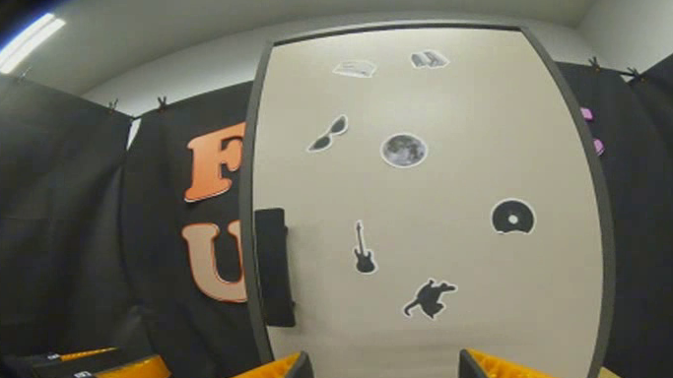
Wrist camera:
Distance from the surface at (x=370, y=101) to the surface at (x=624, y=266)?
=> 956 mm.
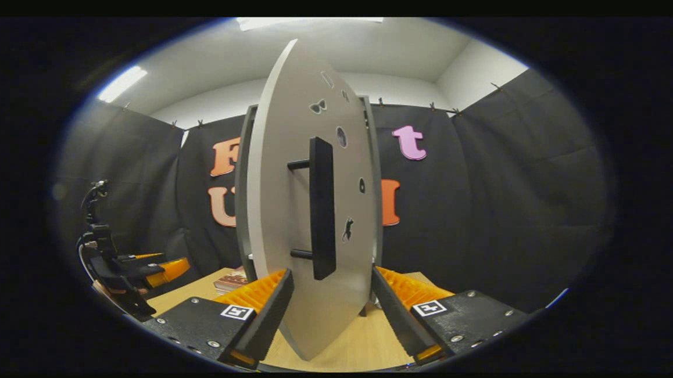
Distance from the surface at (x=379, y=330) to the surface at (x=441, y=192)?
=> 864 mm.
